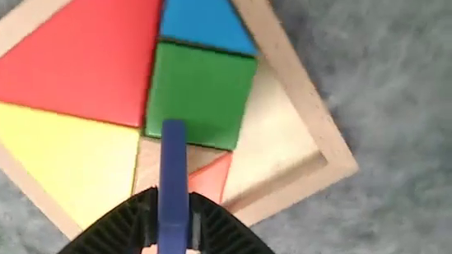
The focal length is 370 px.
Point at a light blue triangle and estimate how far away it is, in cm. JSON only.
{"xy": [200, 16], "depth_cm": 13.6}
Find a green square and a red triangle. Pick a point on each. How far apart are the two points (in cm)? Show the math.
Green square: pixel (200, 87), depth ≈ 14.4 cm
Red triangle: pixel (83, 66), depth ≈ 14.6 cm
Difference across the image ≈ 4.6 cm
Depth difference = 14.6 − 14.4 = 0.2 cm
Distance = √(difference across the image² + depth difference²) = √(4.6² + 0.2²) = 4.6 cm
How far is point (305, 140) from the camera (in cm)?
15.2
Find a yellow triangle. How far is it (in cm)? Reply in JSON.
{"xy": [81, 159], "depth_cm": 16.2}
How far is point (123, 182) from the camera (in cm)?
16.5
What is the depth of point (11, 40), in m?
0.14
